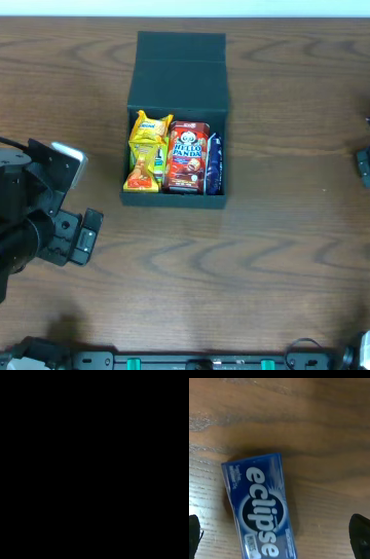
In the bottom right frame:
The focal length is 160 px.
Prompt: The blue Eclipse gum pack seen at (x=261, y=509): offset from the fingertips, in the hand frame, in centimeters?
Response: Left 0.7 centimeters, up 0.2 centimeters and forward 1.3 centimeters.

